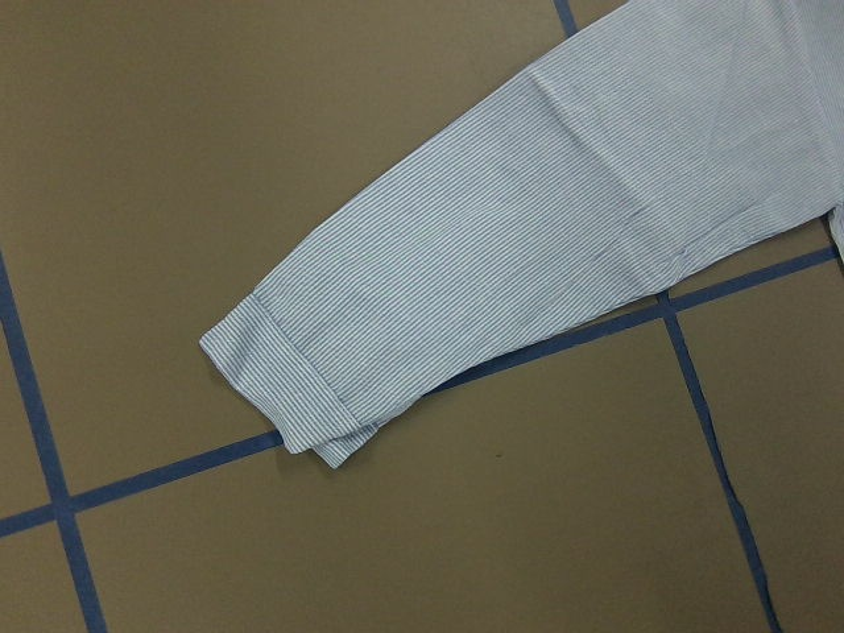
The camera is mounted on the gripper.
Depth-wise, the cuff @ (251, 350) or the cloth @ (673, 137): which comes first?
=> the cuff
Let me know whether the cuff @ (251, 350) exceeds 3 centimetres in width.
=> yes
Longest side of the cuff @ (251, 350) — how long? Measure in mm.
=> about 97 millimetres
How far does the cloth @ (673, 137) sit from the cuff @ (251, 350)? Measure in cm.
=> about 33 centimetres
